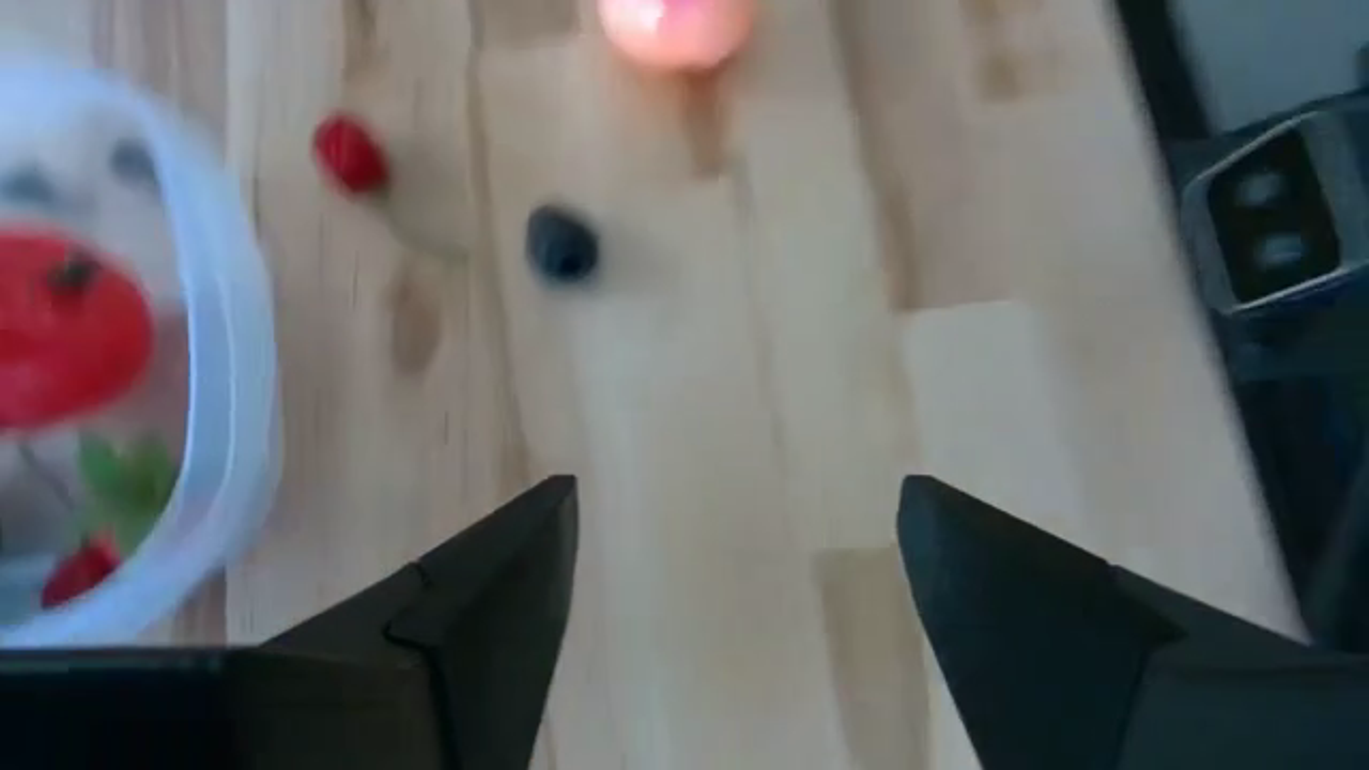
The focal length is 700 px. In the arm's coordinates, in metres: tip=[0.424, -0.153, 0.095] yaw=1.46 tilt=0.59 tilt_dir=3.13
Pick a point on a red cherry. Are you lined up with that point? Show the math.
Red cherry: pixel (349, 152)
Spot straight below the gripper: (747, 535)
Error right in the image ≈ -0.125 m
Error up in the image ≈ 0.120 m
Image right, in the arm's axes = (cos(yaw), sin(yaw)) = (cos(1.46), sin(1.46)) = (0.111, 0.994)
Image up, in the arm's axes = (-sin(yaw), cos(yaw)) = (-0.994, 0.111)
Move = error right · image right + error up · image up = -0.125 · (0.111, 0.994) + 0.120 · (-0.994, 0.111) = (-0.133, -0.111) m
Goal = tip + move = (0.424, -0.153) + (-0.133, -0.111) = (0.291, -0.264) m
Length of the move = √((-0.133)² + (-0.111)²) = 0.173 m
Lined up (within 0.02 m)? 0.173 ≥ 0.02, so no
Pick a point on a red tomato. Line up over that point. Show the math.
Red tomato: pixel (73, 306)
Spot straight below the gripper: (747, 535)
Error right in the image ≈ -0.183 m
Error up in the image ≈ 0.059 m
Image right, in the arm's axes = (cos(yaw), sin(yaw)) = (cos(1.46), sin(1.46)) = (0.111, 0.994)
Image up, in the arm's axes = (-sin(yaw), cos(yaw)) = (-0.994, 0.111)
Move = error right · image right + error up · image up = -0.183 · (0.111, 0.994) + 0.059 · (-0.994, 0.111) = (-0.079, -0.175) m
Goal = tip + move = (0.424, -0.153) + (-0.079, -0.175) = (0.345, -0.328) m
Length of the move = √((-0.079)² + (-0.175)²) = 0.192 m
Lined up before moving (within 0.02 m)? 0.192 ≥ 0.02, so no
